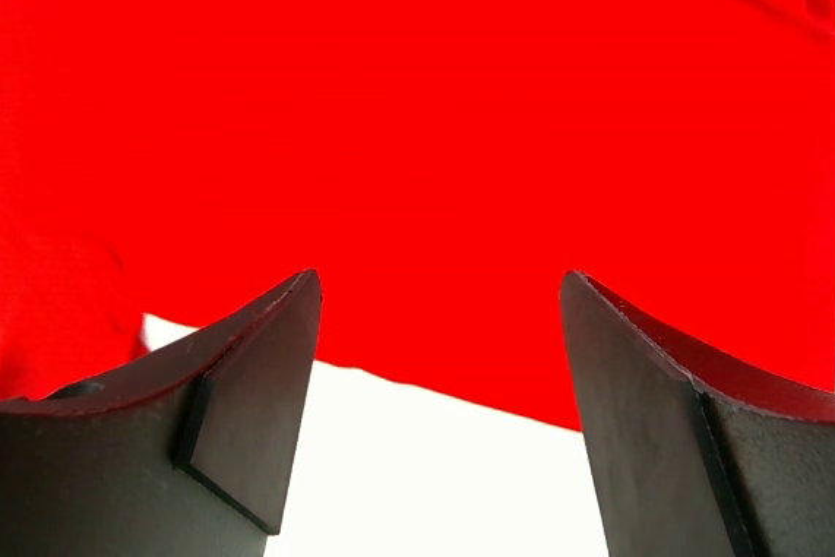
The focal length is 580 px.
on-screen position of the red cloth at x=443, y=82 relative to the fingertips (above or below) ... above
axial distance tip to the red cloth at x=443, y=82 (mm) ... 159
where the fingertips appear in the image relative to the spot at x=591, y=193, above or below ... below
